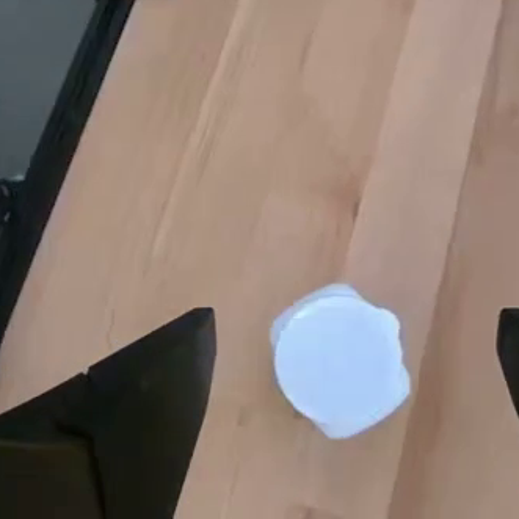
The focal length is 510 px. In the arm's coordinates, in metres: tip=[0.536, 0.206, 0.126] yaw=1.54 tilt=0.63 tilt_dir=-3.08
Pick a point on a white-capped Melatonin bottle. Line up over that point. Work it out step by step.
White-capped Melatonin bottle: pixel (342, 366)
Spot straight below the gripper: (359, 342)
Gap right in the image ~ -0.005 m
Gap up in the image ~ -0.007 m
Image right, in the arm's axes = (cos(yaw), sin(yaw)) = (cos(1.54), sin(1.54)) = (0.031, 1.000)
Image up, in the arm's axes = (-sin(yaw), cos(yaw)) = (-1.000, 0.031)
Move = gap right * image right + gap up * image up = -0.005 * (0.031, 1.000) + (-0.007) * (-1.000, 0.031) = (0.007, -0.005) m
New position = tip + move = (0.536, 0.206) + (0.007, -0.005) = (0.543, 0.201) m
Length of the move = sqrt(0.007**2 + (-0.005)**2) = 0.009 m
Lined up already (within 0.02 m)? 0.009 < 0.02, so yes
